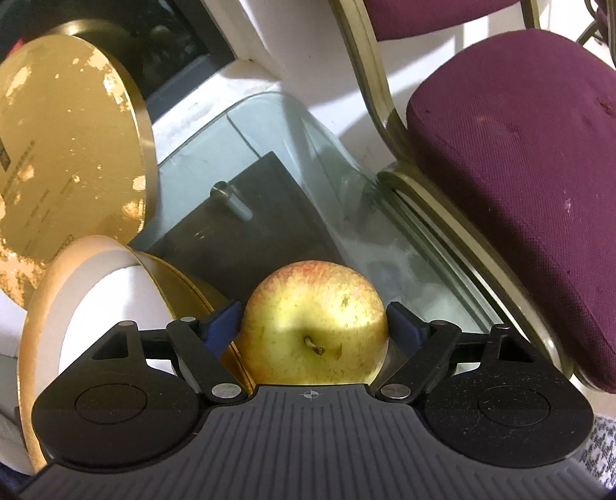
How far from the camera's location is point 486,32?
38.7 cm

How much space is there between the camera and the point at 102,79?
0.597ft

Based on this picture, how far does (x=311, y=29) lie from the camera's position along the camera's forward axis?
0.270m

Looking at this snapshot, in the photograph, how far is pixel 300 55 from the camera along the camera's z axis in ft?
0.988

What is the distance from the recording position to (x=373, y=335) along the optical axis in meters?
0.117

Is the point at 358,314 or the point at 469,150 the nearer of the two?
the point at 358,314

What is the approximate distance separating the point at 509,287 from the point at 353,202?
155mm

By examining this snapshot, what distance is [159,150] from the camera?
13.85 inches

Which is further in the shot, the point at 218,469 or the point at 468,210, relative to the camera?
the point at 468,210

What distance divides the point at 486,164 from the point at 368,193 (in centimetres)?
11.0

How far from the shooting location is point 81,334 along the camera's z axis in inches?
9.30

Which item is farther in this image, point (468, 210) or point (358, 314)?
point (468, 210)

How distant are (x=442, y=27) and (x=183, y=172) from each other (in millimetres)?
358

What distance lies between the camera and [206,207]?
32.6cm

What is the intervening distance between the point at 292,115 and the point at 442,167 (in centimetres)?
19.4

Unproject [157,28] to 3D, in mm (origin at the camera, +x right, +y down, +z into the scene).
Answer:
(-220, -302, 271)

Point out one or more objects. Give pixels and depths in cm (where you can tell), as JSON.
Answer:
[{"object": "glass worktop", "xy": [277, 162]}, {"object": "yellow-green apple", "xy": [314, 327], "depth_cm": 12.0}]

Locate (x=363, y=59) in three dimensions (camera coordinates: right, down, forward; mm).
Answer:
(46, -172, 227)
